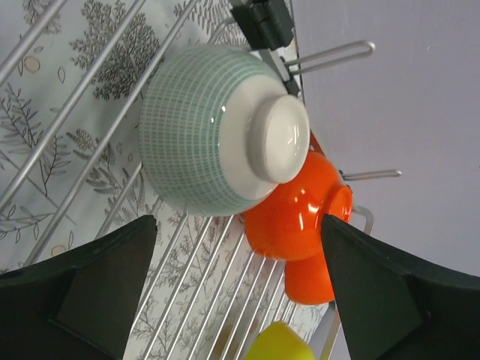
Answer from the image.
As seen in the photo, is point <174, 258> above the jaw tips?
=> No.
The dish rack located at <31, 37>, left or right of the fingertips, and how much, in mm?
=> Left by 105mm.
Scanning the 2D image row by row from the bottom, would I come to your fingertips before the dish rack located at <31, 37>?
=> Yes.
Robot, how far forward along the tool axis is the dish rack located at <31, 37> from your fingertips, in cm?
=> 7.1cm.
